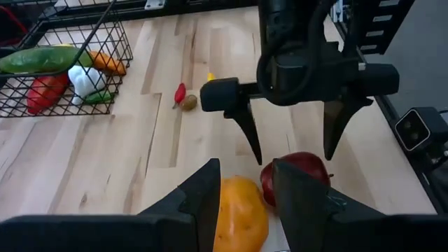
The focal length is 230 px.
TCP to the green pepper at x=101, y=96 along tool axis (cm) = 31.3
the green pepper at x=101, y=96 offset from gripper (L/R) (cm) = 24.0 to the left
